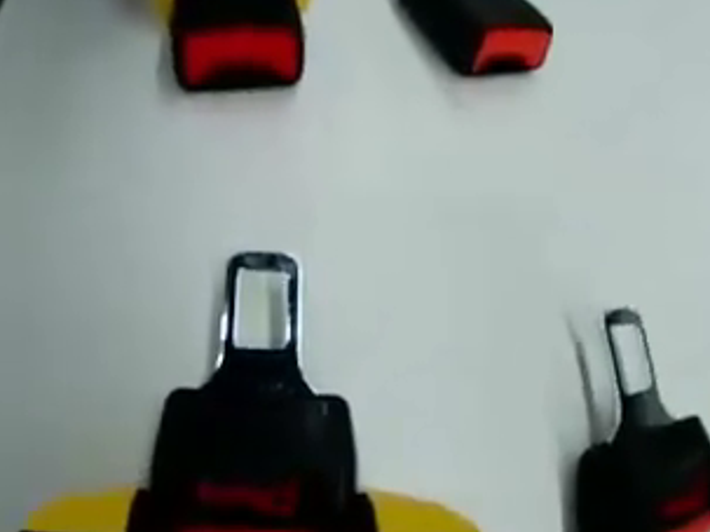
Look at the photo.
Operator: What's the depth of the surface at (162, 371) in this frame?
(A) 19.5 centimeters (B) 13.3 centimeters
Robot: (B) 13.3 centimeters
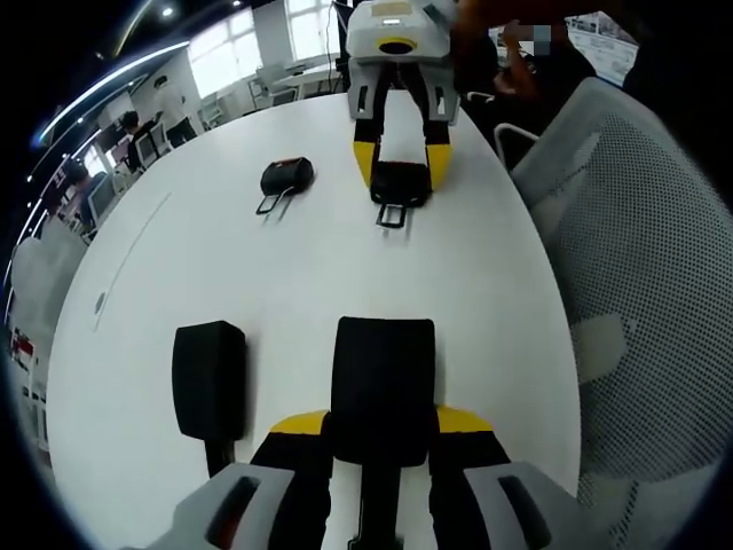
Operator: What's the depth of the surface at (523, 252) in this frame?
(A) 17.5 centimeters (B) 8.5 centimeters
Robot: (A) 17.5 centimeters
